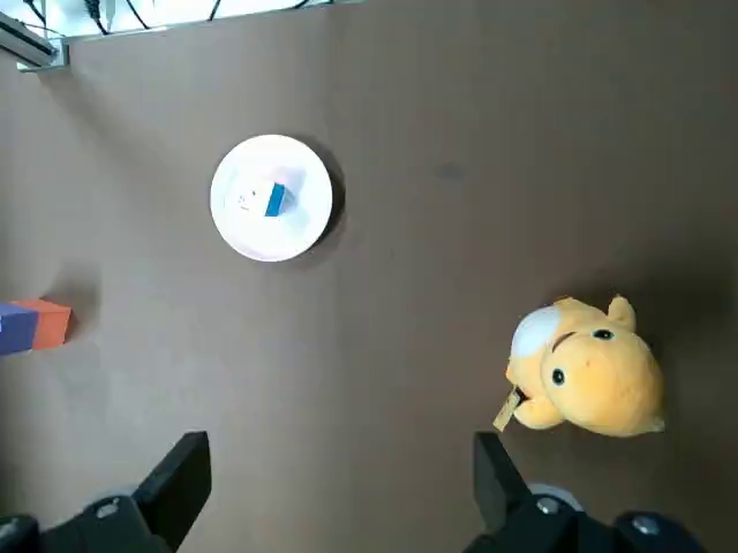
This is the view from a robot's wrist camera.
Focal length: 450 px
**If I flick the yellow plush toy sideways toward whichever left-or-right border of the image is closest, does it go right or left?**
Right

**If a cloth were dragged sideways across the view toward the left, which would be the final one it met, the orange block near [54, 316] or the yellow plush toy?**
The orange block

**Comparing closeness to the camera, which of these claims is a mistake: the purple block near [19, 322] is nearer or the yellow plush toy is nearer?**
The purple block is nearer

